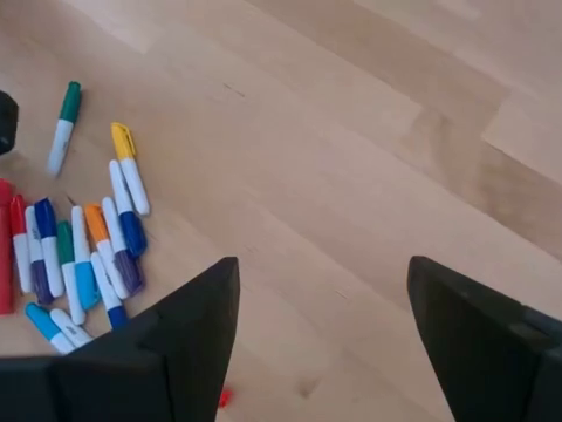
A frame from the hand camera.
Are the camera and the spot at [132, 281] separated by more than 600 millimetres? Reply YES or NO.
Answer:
NO
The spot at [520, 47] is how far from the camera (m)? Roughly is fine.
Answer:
0.29 metres
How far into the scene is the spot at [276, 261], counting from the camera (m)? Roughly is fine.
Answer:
0.30 metres
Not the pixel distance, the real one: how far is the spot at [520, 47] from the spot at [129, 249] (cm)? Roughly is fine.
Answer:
35 centimetres
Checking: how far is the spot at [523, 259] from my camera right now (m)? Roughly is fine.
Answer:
0.26 metres
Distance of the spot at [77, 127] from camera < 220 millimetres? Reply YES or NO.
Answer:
NO
